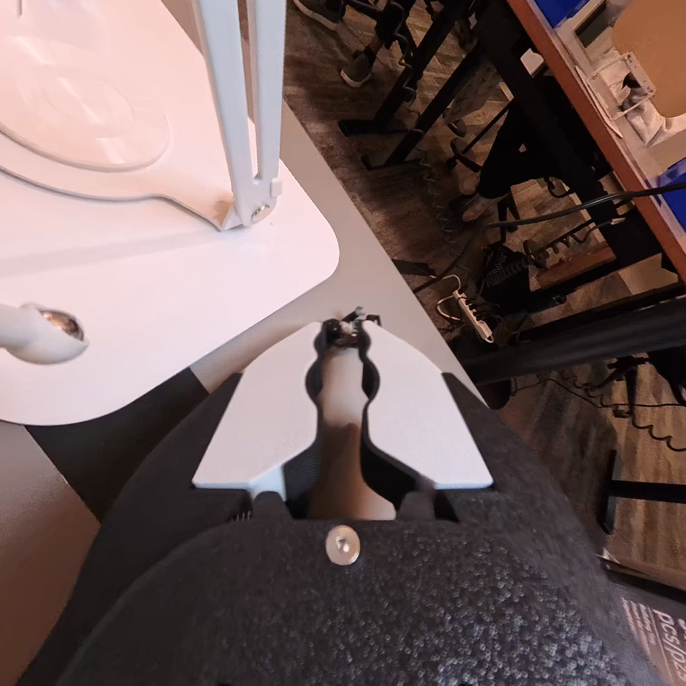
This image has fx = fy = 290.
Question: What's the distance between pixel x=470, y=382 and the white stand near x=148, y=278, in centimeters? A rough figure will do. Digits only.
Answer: 20

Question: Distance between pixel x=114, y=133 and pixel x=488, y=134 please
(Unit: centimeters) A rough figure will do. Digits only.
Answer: 310

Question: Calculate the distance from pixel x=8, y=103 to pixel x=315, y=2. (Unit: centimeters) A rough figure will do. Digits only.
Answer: 237

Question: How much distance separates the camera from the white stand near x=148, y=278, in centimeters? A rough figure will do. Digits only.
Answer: 12

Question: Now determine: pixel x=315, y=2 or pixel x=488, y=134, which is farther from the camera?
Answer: pixel x=488, y=134

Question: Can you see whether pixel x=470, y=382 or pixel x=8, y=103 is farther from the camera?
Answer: pixel x=470, y=382

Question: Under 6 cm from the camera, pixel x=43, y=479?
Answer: no

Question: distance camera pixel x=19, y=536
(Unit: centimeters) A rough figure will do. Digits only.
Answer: 8

